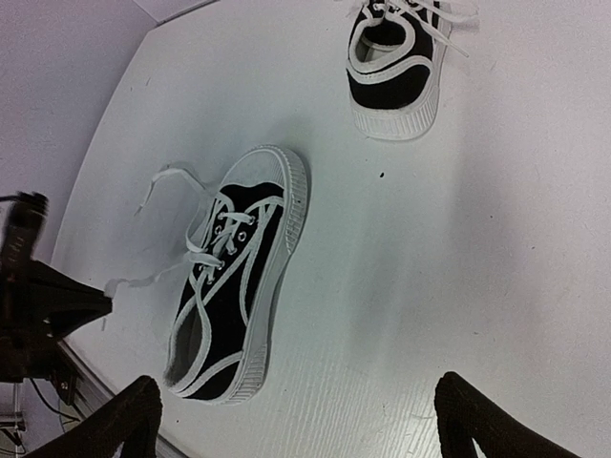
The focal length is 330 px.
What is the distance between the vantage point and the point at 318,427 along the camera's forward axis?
244 mm

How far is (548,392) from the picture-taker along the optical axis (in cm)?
17.1

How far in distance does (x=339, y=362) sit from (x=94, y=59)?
79.5cm

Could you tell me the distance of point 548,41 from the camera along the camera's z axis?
0.230m

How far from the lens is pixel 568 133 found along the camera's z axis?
20.8 centimetres

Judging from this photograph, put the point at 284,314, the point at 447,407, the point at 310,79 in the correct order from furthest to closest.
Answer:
1. the point at 310,79
2. the point at 284,314
3. the point at 447,407

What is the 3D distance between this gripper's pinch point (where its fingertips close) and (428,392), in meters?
0.170

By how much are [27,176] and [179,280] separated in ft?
1.580

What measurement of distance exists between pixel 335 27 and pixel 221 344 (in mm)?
380

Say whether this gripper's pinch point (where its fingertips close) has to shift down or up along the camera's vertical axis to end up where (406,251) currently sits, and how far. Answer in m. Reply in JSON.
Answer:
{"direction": "up", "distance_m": 0.034}

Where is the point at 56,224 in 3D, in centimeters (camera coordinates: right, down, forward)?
(-53.0, -1.2, 58.8)

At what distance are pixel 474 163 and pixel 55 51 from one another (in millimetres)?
799

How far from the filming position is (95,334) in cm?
41.9

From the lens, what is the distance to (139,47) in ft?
2.150

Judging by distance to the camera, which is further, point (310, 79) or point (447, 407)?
point (310, 79)

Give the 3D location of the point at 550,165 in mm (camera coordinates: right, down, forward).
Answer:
(206, -53, 212)

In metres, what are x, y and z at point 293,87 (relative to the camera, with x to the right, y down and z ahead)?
(-0.006, -0.167, 0.360)

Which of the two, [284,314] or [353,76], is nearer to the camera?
[353,76]

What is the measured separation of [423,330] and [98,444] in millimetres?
226

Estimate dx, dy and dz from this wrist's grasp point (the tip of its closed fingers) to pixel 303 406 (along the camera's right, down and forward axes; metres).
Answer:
(0.002, 0.101, 0.162)

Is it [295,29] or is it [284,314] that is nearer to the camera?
[284,314]

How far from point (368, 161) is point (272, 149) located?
0.088 metres

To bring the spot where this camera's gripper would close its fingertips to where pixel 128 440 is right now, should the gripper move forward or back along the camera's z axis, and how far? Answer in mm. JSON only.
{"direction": "back", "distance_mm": 17}

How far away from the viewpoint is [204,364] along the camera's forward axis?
0.732 feet

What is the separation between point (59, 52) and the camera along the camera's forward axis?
1.695 ft

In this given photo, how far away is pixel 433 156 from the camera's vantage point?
262 mm

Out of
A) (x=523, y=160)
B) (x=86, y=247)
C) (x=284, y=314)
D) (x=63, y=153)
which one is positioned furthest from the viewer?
(x=63, y=153)
